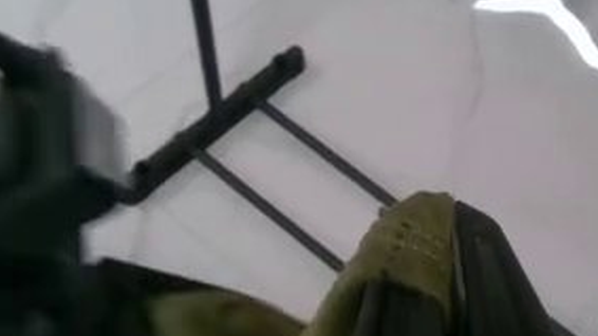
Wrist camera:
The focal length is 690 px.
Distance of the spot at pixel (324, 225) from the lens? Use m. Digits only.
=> 1.083
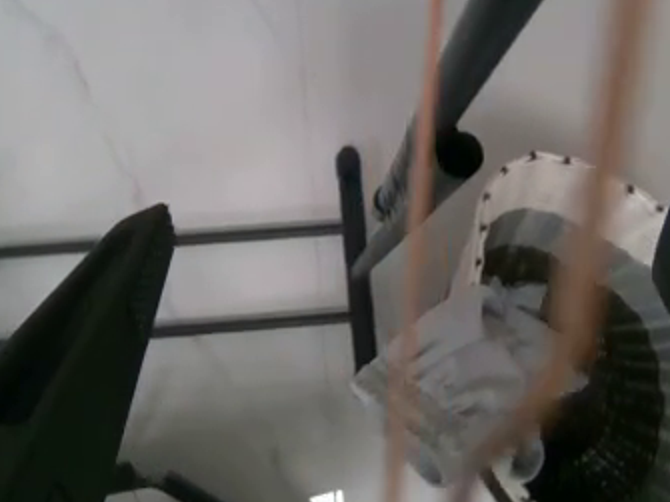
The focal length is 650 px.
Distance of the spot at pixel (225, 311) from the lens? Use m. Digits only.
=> 1.055
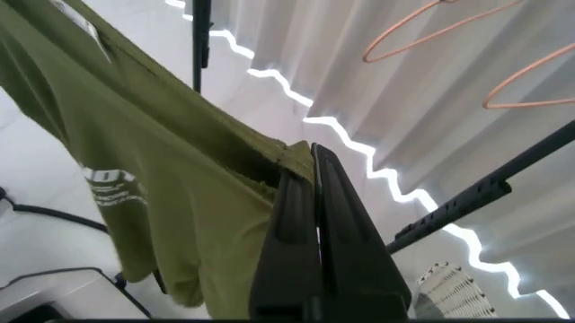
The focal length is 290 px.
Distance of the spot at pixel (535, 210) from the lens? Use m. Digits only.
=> 1.050
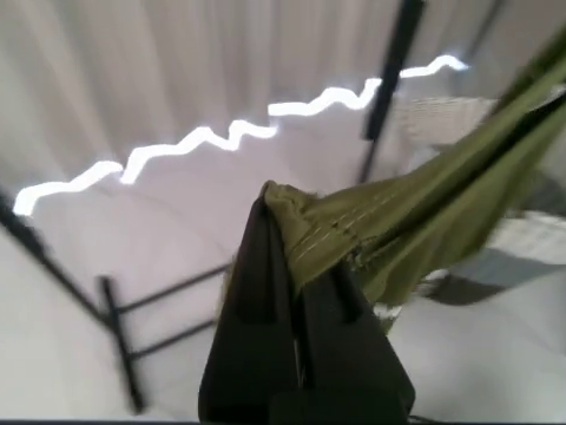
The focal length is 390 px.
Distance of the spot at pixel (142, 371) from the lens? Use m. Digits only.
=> 0.961
